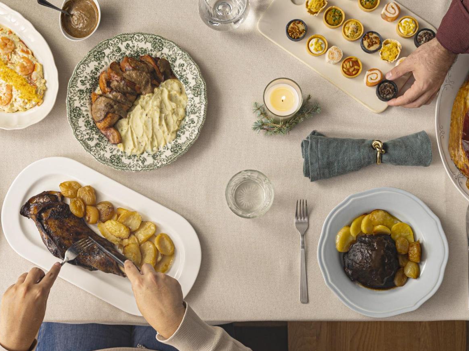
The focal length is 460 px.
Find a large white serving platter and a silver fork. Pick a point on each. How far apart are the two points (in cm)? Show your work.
Large white serving platter: pixel (105, 191), depth ~ 90.0 cm
Silver fork: pixel (302, 228), depth ~ 88.7 cm
Gap in the image plane ~ 39.1 cm
Depth gap = 90.0 - 88.7 = 1.3 cm
Straight-line distance = sqrt(gap in the image plane**2 + depth gap**2) = sqrt(39.1**2 + 1.3**2) = 39.1 cm
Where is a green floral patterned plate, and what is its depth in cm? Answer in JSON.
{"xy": [90, 85], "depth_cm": 89.3}
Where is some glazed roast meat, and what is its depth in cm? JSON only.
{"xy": [67, 232], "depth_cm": 87.2}
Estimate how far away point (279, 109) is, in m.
0.883
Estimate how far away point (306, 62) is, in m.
0.904
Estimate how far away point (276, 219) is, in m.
0.899
